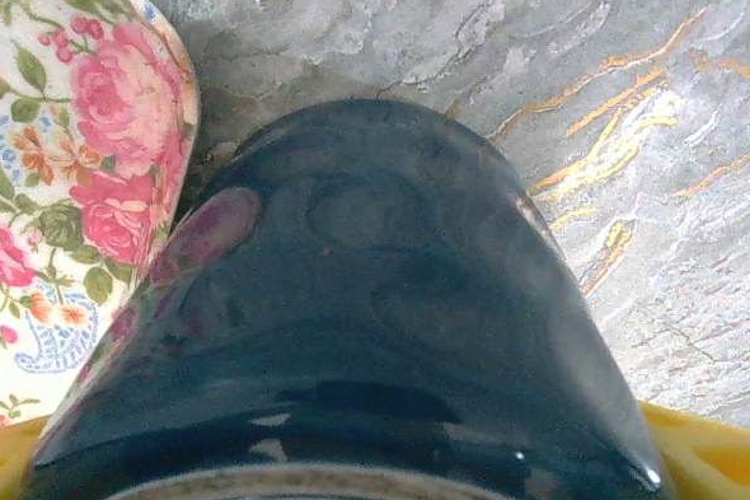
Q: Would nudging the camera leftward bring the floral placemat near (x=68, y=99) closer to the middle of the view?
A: yes
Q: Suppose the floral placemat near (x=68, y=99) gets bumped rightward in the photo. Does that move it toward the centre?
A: yes
